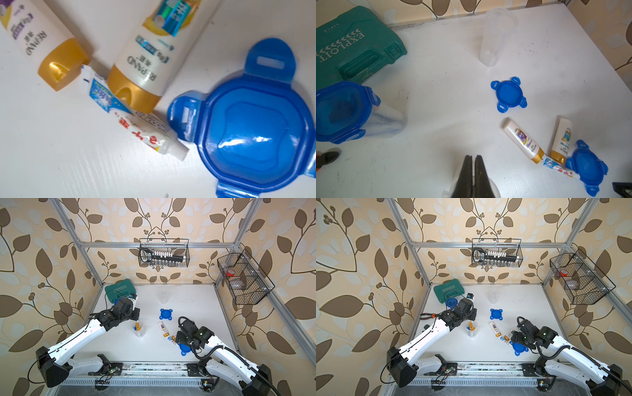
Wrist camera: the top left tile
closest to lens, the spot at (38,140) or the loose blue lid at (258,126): the loose blue lid at (258,126)
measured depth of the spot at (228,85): 16.6 cm
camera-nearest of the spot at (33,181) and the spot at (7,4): the spot at (7,4)
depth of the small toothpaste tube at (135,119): 18.8 cm
